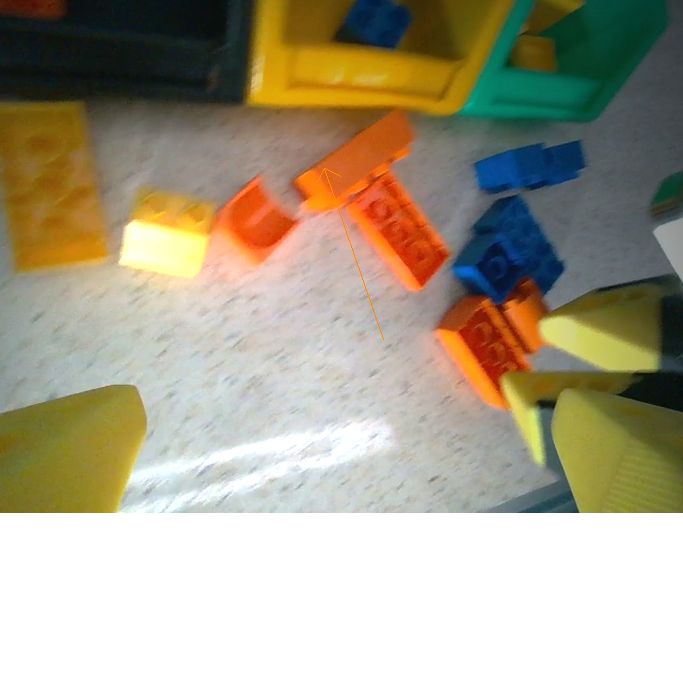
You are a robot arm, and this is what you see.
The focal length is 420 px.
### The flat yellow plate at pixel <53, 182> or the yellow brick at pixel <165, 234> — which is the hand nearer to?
yellow brick

